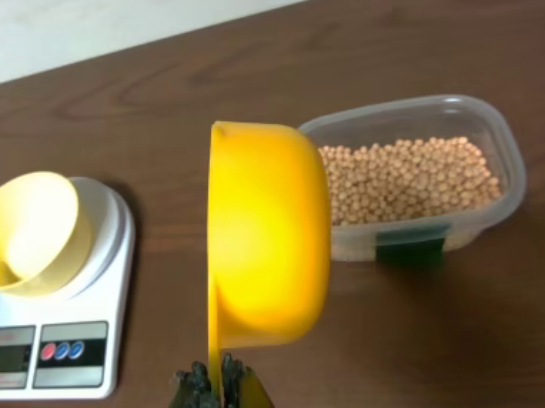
[request] Need the closer of the scale and the yellow scoop at (268,201) to the camera. Reply in plain English.
[reply] I'd say the yellow scoop.
[request] Give your best guess for how wide the yellow scoop at (268,201) is. Reply in plain English.
[reply] My estimate is 1.0 inches.
[request] How long is the yellow scoop at (268,201), as best you can tell? Reply in plain English.
[reply] It measures roughly 2.1 inches.
